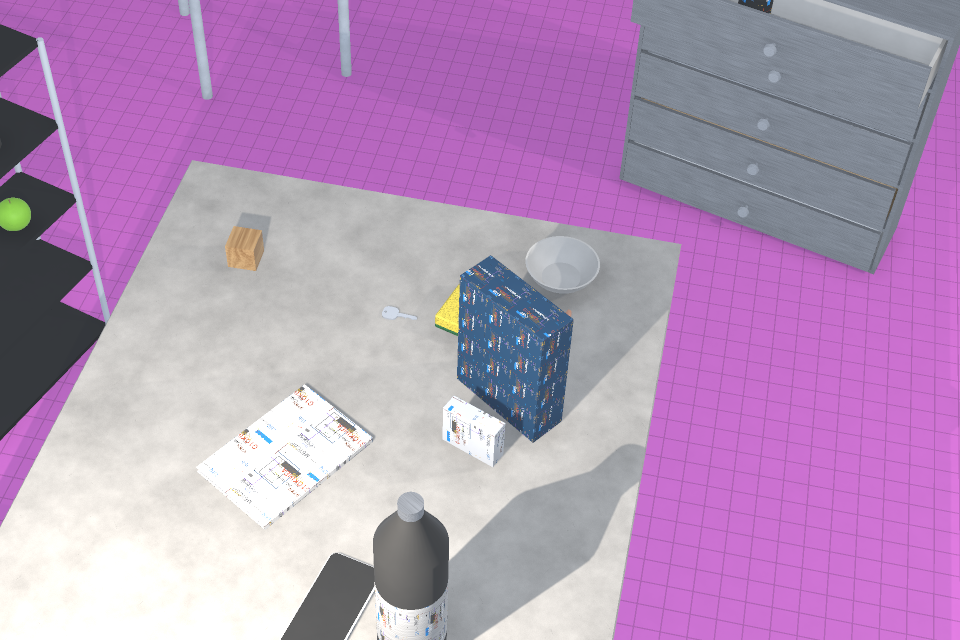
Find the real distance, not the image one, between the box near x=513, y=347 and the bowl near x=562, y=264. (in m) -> approximately 0.36 meters
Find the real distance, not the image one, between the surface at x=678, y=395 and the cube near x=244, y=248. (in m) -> approximately 1.30 meters
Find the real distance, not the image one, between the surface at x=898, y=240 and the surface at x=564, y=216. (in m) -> approximately 0.83 meters
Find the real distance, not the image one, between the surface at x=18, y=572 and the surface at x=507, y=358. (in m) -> approximately 0.70 meters
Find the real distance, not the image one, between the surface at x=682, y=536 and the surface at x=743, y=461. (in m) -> approximately 0.24 meters
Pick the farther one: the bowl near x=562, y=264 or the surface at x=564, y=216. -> the surface at x=564, y=216
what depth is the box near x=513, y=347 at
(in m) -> approximately 1.95 meters
